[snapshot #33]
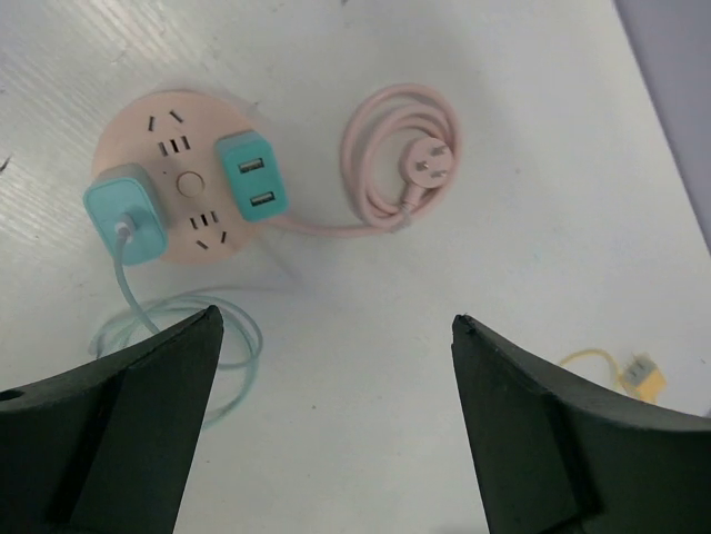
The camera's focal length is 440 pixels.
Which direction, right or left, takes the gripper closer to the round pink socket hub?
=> left
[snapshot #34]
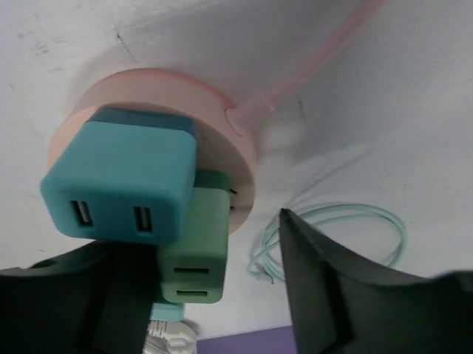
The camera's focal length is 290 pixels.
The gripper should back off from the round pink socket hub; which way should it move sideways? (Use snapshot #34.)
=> right
